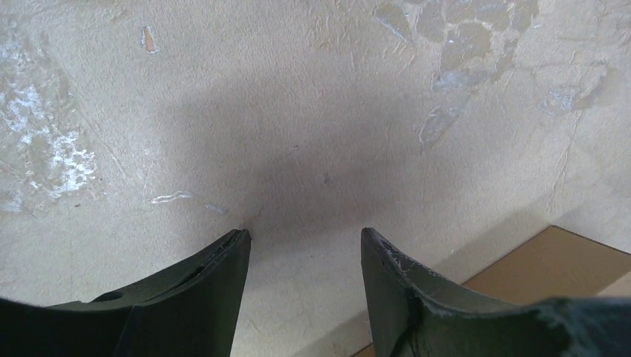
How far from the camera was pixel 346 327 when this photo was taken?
0.598ft

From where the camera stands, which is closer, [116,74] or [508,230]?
[116,74]

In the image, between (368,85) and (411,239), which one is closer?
(368,85)

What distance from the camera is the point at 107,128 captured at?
126mm

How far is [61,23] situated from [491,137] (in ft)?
0.649

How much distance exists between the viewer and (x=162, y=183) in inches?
5.39

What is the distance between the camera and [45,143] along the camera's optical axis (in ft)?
0.402

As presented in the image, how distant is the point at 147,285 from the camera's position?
0.259 ft

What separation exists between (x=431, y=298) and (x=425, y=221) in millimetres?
111

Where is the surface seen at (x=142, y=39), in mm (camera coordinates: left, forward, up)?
(68, 121, 54)

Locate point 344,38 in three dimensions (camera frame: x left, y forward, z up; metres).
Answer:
(-0.011, 0.140, 0.063)

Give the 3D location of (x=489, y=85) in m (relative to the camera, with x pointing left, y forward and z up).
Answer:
(-0.088, 0.164, 0.049)

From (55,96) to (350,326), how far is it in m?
0.176

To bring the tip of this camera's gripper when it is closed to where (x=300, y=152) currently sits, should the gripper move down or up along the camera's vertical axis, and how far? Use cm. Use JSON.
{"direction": "up", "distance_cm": 3.8}

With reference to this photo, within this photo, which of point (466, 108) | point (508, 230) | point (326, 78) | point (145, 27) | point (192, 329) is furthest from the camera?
point (508, 230)

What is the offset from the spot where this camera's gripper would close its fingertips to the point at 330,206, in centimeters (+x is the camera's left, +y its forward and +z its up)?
(-1.3, 1.1, 1.3)

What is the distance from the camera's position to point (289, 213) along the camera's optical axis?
0.155 meters

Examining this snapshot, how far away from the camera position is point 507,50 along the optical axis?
0.161 meters

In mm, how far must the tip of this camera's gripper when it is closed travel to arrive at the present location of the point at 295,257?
20

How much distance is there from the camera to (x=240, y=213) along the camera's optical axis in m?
0.149

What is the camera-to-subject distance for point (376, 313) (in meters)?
0.107

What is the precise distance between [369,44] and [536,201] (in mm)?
141

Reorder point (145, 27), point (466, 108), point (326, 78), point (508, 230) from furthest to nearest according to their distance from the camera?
point (508, 230), point (466, 108), point (326, 78), point (145, 27)

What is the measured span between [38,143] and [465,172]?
0.195 m

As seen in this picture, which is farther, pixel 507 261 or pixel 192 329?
pixel 507 261

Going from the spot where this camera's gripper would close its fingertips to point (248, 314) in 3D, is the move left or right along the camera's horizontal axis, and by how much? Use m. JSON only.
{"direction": "left", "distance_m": 0.029}

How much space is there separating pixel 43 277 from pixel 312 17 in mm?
159
